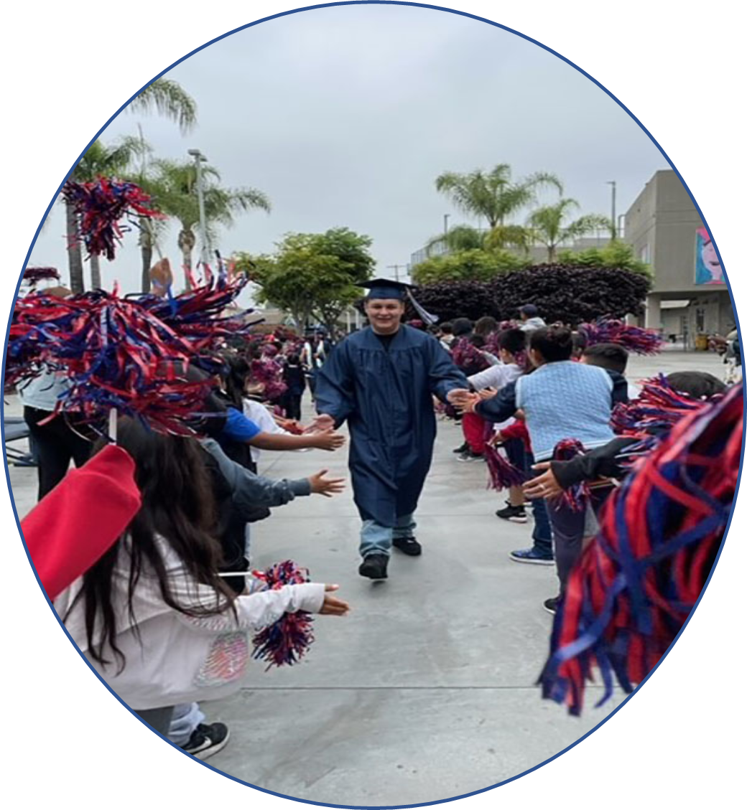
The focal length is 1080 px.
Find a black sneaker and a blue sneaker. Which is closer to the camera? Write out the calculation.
Black sneaker: pixel (207, 740), depth ≈ 344.6 cm
Blue sneaker: pixel (532, 557), depth ≈ 465.4 cm
Depths: 344.6 < 465.4
Answer: black sneaker
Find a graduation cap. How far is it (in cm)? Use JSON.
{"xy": [396, 295], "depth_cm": 490.4}
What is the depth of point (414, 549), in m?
4.940
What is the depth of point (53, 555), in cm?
293.0
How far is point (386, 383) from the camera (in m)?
4.996
